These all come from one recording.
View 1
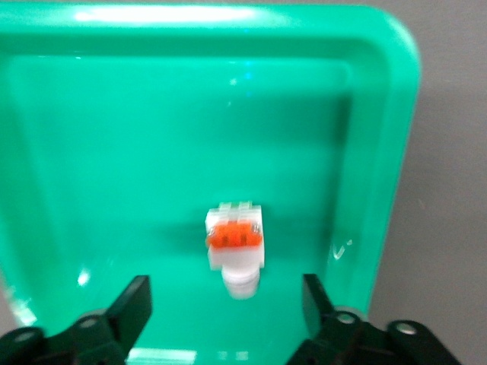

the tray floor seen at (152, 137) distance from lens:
20 centimeters
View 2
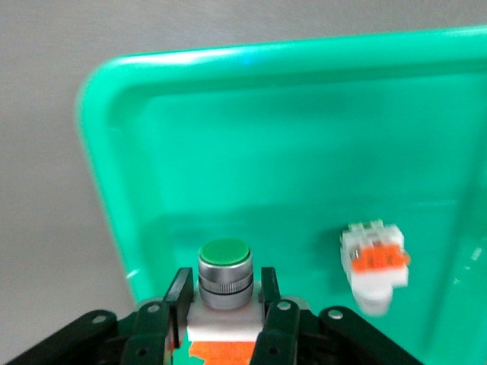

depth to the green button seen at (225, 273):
14 centimeters
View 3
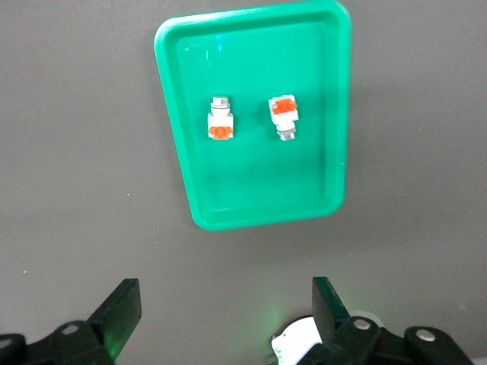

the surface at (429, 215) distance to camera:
57 centimeters
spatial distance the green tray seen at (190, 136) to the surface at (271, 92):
14 centimeters
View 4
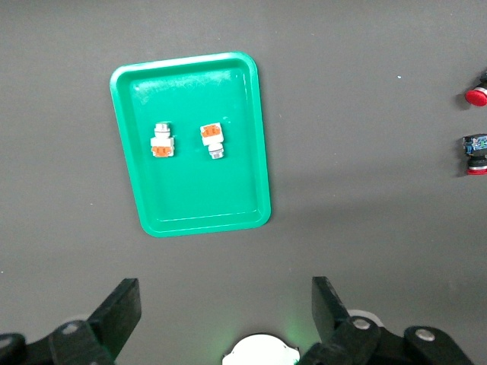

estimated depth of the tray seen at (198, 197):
61 centimeters
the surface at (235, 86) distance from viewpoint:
55 centimeters
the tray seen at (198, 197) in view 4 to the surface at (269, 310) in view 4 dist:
32 centimeters
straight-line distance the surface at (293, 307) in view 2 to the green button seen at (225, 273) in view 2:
4 centimeters
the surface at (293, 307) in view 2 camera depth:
12 centimeters
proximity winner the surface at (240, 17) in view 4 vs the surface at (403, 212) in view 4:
The surface at (240, 17) in view 4
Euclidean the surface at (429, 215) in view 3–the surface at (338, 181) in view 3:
23 centimeters
